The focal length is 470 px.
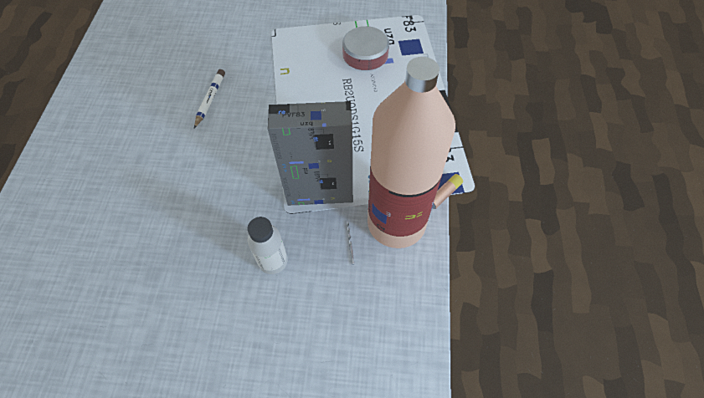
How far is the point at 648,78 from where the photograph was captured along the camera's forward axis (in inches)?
67.14

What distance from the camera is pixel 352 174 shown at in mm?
645

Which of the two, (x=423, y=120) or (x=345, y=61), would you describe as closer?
(x=423, y=120)

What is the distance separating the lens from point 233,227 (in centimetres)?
69.8

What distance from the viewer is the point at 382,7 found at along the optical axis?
93.8 centimetres

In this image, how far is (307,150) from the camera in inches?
23.31

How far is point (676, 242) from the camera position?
1.384 m

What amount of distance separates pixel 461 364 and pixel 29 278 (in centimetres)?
98.0

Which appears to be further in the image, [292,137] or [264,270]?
[264,270]

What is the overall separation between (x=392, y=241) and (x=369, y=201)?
0.072 m

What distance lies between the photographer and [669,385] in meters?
1.190

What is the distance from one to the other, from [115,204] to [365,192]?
0.384 metres

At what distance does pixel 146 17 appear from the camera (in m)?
0.928

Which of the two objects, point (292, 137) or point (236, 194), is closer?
point (292, 137)

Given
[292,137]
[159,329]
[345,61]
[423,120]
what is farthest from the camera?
[345,61]

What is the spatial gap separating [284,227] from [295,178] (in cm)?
9.1

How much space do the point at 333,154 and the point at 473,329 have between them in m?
0.853

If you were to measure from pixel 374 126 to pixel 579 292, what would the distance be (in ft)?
3.536

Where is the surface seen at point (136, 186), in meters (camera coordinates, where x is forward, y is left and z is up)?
(0.735, 0.338, 0.019)

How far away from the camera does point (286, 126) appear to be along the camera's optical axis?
0.551 meters

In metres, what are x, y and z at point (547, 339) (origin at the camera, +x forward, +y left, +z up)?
(1.248, -0.520, -0.374)

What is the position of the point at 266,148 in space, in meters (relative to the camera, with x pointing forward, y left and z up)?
(0.770, 0.141, 0.083)

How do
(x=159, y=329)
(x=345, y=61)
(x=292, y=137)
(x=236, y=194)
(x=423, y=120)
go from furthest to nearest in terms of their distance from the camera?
(x=345, y=61), (x=236, y=194), (x=159, y=329), (x=292, y=137), (x=423, y=120)
